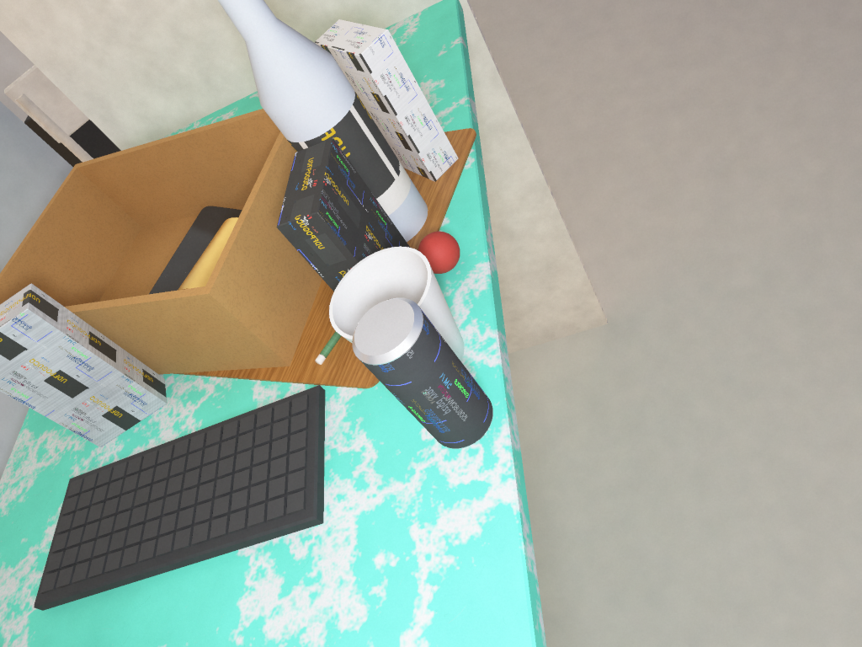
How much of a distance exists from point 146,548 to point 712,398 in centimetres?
111.4

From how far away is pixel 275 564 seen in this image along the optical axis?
1.782 ft

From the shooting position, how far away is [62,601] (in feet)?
2.014

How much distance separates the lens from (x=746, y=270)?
148.9 cm

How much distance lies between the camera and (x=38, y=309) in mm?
612

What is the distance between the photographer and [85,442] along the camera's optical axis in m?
0.747

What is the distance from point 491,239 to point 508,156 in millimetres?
565

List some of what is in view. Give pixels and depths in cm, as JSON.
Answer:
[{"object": "can", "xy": [423, 372], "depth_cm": 45.1}]

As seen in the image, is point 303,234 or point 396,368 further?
point 303,234

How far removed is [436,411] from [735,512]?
953 millimetres

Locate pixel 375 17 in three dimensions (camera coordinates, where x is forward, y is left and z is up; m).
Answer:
(0.996, 0.082, 0.447)

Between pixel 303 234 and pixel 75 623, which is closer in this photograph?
pixel 303 234

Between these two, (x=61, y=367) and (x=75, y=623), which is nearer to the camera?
(x=75, y=623)

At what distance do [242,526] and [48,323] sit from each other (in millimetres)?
259

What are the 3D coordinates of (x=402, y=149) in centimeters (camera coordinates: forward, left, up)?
(73.0, 3.0, 18.6)

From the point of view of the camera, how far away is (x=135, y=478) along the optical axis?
650 mm

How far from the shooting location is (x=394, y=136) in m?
0.719

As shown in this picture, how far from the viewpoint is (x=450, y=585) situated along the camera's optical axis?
46.9cm
